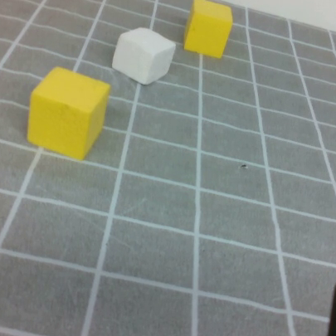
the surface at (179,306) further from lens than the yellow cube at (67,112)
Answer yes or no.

No.

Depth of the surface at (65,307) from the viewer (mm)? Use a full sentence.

Measured from the camera, the surface at (65,307) is 221 mm away.

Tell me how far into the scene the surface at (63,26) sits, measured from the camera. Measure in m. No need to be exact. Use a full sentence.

The z-distance from the camera to the surface at (63,26) is 0.42 m.

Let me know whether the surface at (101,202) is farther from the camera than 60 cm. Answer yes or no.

No.

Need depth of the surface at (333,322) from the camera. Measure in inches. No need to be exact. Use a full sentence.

In this image, the depth of the surface at (333,322) is roughly 5 in.

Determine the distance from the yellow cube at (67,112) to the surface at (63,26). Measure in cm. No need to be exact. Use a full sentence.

A string stretched from the yellow cube at (67,112) to the surface at (63,26) would measure 17 cm.

